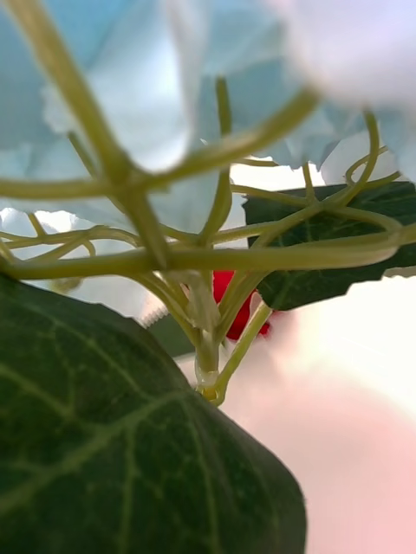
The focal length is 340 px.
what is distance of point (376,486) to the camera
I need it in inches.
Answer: Measured from the camera, point (376,486) is 8.3 in away.
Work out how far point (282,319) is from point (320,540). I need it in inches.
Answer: A straight line from point (282,319) to point (320,540) would be 5.7 in long.
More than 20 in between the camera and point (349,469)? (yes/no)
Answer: No.
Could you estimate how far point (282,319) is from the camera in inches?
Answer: Point (282,319) appears at a camera distance of 10.0 in.
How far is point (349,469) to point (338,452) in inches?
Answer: The distance from point (349,469) to point (338,452) is 0.5 in.
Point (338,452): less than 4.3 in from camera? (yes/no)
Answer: No.
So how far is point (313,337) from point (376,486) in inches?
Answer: Taking depth into account, point (313,337) and point (376,486) are 3.9 in apart.
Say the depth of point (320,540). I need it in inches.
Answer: The scene depth at point (320,540) is 8.6 in.
